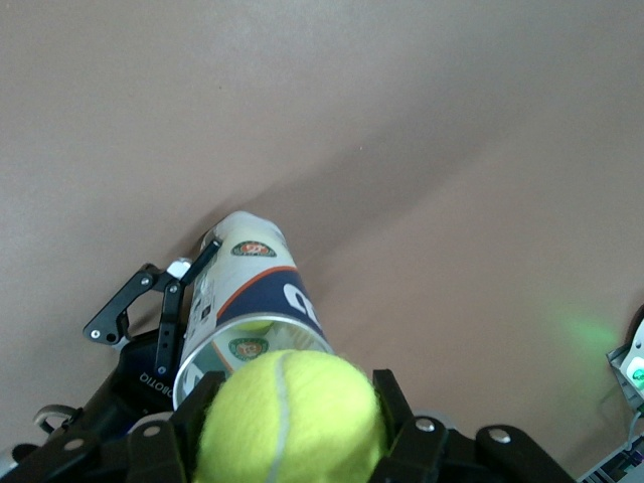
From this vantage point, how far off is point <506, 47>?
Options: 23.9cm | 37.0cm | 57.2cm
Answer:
37.0cm
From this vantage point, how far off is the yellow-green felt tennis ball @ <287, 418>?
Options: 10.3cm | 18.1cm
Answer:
10.3cm
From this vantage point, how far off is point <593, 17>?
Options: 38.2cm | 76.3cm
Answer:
38.2cm
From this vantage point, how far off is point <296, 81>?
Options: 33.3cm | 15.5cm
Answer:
33.3cm
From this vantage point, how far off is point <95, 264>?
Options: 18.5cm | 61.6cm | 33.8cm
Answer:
33.8cm
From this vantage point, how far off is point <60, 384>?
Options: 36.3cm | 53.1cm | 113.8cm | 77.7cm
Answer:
36.3cm
